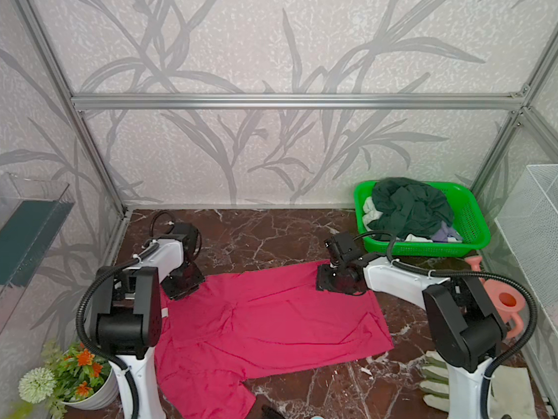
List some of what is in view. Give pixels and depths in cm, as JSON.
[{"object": "dark green t-shirt", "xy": [408, 206], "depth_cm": 106.5}]
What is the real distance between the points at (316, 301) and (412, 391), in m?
0.322
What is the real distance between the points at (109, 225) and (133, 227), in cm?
10.2
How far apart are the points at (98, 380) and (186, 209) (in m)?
0.639
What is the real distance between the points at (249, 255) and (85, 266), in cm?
48.7
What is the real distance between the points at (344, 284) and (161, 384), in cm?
48.8
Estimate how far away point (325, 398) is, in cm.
84.4
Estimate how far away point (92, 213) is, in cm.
112.3
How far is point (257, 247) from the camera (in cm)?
114.1
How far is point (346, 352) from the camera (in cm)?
92.8
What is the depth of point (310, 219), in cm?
121.2
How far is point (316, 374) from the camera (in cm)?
88.1
